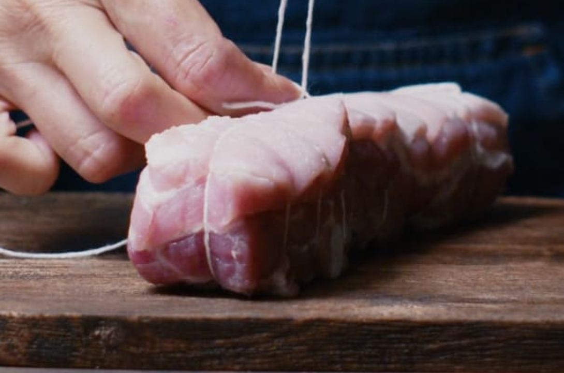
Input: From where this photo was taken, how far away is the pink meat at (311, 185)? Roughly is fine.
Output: Approx. 63 cm.
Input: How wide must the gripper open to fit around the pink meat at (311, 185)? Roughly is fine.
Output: Approx. 7 cm.
